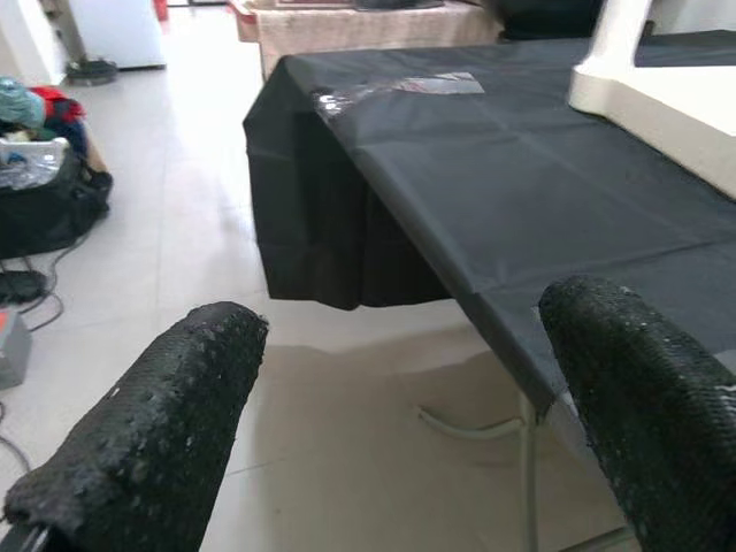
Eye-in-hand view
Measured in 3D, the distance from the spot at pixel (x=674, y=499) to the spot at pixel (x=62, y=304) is 154.7 cm.
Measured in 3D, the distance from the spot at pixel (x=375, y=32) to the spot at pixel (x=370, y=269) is 64.3 cm.
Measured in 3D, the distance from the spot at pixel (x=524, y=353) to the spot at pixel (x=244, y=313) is 14.6 cm.
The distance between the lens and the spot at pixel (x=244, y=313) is 9.6 cm.
